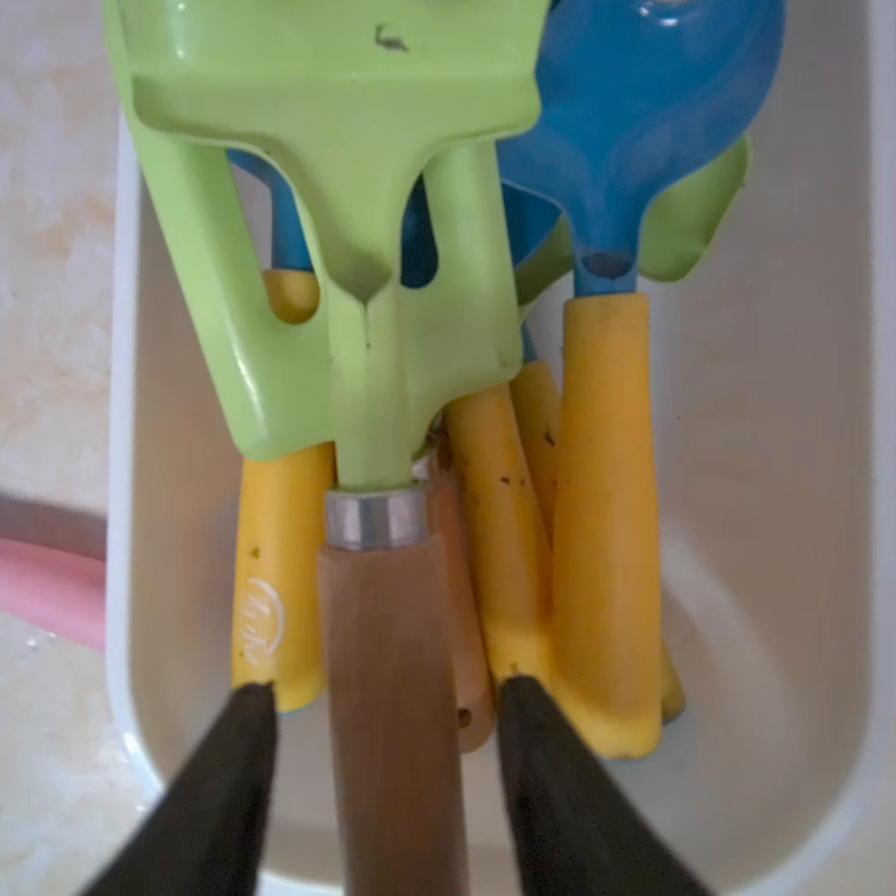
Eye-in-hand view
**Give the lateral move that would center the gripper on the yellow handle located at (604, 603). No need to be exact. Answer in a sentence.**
The off-center distance of the yellow handle located at (604, 603) from the gripper centerline is 50 mm right.

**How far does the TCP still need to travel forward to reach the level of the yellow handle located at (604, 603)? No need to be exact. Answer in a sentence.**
To be level with the yellow handle located at (604, 603), the gripper must still advance 26 mm.

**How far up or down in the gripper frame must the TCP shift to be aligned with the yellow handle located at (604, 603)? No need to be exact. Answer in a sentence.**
In the gripper's frame, the yellow handle located at (604, 603) sits relative to its pointing line, up or down, at 3 mm up.

